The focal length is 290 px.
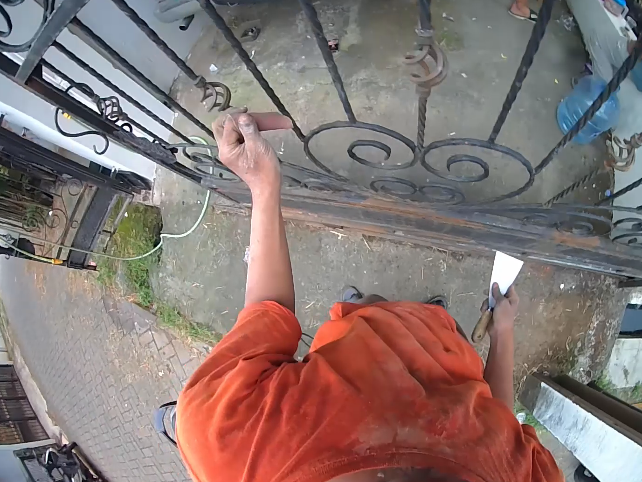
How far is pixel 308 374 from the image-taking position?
25.2 centimetres

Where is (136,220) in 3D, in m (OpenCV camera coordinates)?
(-1.701, -0.172, 2.227)

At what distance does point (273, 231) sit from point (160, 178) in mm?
1969

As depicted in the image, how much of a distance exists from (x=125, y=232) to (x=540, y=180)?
3.24 metres

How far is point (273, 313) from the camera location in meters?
0.37

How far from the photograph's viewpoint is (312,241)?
1.55 meters

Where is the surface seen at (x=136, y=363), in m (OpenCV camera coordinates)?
(-1.640, 1.081, 1.960)

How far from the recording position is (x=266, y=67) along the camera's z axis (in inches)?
62.79

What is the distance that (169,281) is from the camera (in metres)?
1.92

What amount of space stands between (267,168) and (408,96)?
1.27 m

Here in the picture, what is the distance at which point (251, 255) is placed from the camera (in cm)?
41.1

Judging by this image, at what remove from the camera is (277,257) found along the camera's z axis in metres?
0.42

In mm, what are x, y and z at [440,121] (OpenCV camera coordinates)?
(590, -596, 1250)

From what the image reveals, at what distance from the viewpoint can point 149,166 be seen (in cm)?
191.9

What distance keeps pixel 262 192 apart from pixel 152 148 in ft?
1.96

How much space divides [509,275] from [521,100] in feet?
3.96

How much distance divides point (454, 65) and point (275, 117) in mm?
1419

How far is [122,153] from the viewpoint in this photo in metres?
2.19
